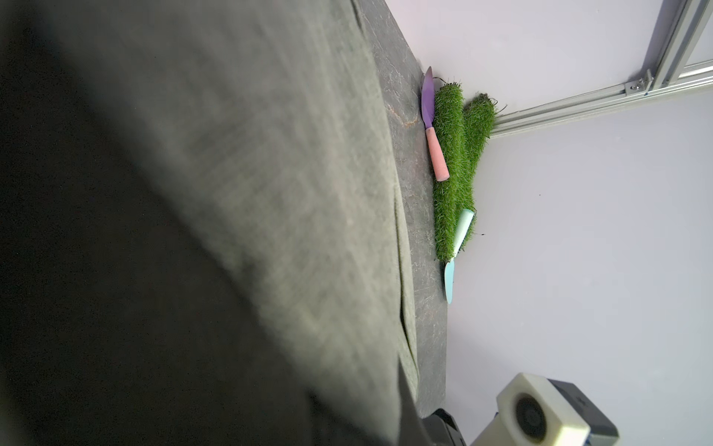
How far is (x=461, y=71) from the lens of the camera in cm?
53.2

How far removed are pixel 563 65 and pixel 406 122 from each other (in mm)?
352

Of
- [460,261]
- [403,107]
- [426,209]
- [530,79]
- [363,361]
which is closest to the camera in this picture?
[363,361]

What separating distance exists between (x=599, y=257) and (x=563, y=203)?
0.123 meters

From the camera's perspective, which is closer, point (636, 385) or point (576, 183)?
point (636, 385)

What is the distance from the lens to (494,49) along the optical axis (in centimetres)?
47.6

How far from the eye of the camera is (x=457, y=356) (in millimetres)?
609

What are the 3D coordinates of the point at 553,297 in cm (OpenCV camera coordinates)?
(41.2, 15.6, 53.3)

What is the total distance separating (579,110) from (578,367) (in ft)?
1.667

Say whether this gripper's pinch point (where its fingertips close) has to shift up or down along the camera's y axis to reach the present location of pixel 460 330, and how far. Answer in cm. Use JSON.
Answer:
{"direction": "down", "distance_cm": 20.6}

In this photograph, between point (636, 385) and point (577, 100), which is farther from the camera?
point (577, 100)

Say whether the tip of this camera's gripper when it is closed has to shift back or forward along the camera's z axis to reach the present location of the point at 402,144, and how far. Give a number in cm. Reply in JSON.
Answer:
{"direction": "forward", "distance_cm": 32.5}

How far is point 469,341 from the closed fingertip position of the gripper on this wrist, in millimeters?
614

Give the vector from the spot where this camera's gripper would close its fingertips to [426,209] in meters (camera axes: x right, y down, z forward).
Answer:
(0.132, -0.071, 0.397)

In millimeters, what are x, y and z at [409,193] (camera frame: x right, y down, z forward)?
(85, -43, 432)

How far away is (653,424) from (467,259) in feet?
1.276

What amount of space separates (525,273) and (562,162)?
0.253 m

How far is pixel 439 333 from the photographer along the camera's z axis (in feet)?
1.715

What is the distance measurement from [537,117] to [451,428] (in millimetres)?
675

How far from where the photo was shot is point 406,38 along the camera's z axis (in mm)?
467

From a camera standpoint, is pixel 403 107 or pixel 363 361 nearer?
pixel 363 361

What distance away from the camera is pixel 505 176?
2.084 feet

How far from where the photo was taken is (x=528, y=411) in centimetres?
12.5

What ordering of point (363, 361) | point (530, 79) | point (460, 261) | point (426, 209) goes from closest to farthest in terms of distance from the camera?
point (363, 361)
point (426, 209)
point (530, 79)
point (460, 261)

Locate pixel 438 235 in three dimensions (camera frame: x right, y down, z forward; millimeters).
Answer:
(163, 30, 522)

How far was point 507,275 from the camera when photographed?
1.926 ft

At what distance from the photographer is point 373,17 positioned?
0.358 metres
